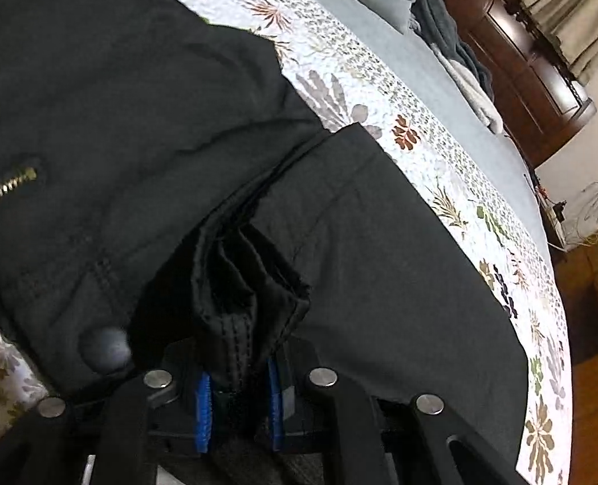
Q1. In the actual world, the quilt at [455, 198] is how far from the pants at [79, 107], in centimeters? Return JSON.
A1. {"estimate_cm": 50.1}

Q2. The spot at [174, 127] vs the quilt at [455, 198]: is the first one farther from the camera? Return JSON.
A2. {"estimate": false}

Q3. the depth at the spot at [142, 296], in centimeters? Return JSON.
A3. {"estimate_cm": 11.1}

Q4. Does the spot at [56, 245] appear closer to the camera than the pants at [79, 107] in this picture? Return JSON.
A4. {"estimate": true}

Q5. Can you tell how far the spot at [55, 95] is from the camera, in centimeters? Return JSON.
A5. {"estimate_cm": 11.4}

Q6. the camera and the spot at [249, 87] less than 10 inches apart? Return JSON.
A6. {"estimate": true}

